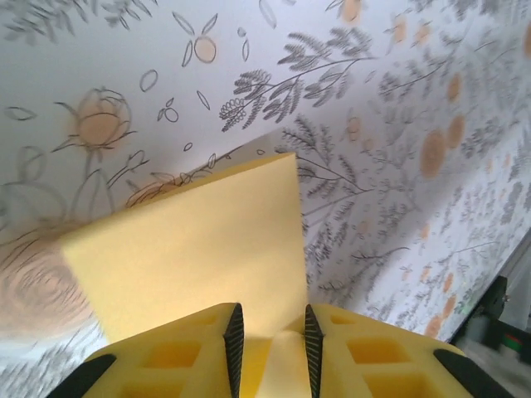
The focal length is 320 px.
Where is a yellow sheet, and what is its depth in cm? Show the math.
Position in the image: (216, 240)
Edge pixels: (107, 337), (303, 255)
Size in pixels = sqrt((303 - 107)^2 + (337 - 255)^2) = 212 px
True size: about 9.9 cm
Distance = focal length * true size / size in pixels = 320 * 9.9 / 212 = 14.9 cm
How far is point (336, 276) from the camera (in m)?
0.210
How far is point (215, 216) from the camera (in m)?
0.136
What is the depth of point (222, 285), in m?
0.148
